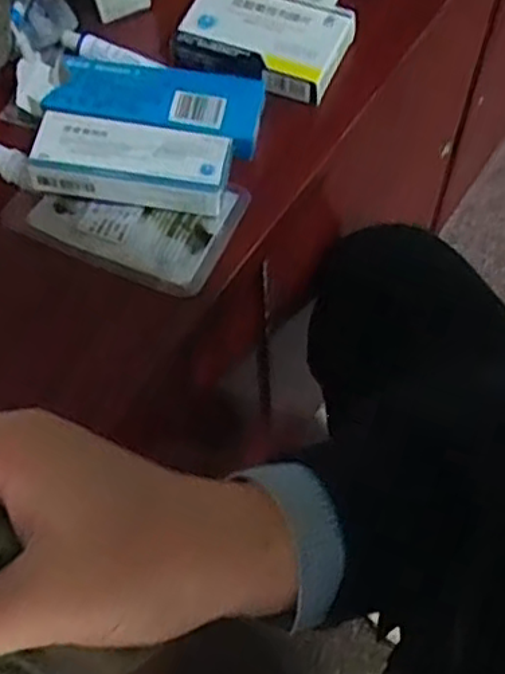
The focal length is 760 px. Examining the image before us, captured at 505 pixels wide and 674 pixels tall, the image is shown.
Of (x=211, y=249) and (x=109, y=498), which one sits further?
(x=211, y=249)

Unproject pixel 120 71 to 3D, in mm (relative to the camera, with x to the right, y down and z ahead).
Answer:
(-80, -159, 482)

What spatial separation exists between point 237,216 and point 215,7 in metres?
0.151

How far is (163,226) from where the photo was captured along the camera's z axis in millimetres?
450

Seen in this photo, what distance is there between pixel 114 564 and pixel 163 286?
0.223 metres

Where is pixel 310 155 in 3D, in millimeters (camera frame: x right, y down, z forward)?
(37, -115, 498)

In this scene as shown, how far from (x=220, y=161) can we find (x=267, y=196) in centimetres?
4.5

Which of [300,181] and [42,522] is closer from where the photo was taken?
[42,522]

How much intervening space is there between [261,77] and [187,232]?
12.1cm

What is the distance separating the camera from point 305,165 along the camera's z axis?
49.5cm

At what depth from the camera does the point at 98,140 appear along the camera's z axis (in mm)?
451

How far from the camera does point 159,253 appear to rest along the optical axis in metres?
0.442

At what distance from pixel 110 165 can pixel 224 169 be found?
0.210 feet

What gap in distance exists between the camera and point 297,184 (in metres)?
0.490

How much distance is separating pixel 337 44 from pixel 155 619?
390mm

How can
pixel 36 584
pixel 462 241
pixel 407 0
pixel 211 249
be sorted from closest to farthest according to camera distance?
pixel 36 584, pixel 211 249, pixel 407 0, pixel 462 241

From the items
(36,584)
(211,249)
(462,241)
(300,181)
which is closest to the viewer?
(36,584)

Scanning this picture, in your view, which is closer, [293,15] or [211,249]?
[211,249]

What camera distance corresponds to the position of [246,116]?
1.532ft

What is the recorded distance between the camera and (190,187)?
1.436 feet

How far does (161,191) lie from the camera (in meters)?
0.440

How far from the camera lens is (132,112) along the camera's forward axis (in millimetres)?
463

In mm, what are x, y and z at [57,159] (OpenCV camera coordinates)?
(-109, -99, 443)
